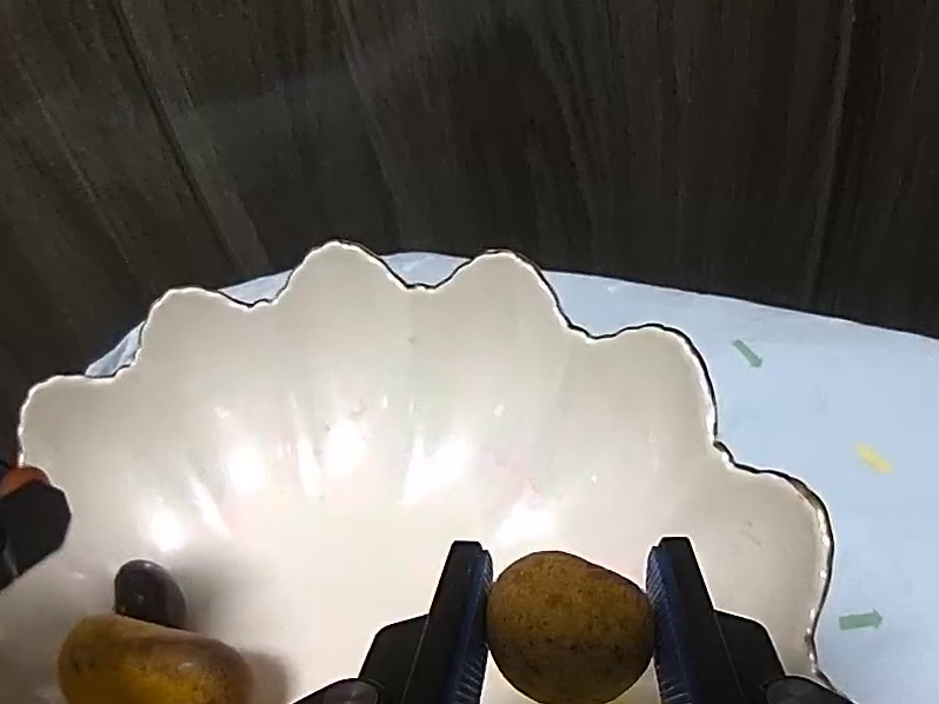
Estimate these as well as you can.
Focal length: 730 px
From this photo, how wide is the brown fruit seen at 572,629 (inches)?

1.0 inches

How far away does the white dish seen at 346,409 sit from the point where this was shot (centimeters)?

24.7 centimeters

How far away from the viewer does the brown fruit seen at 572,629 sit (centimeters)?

9.9 centimeters

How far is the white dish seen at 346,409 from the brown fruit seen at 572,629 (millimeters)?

169 millimeters

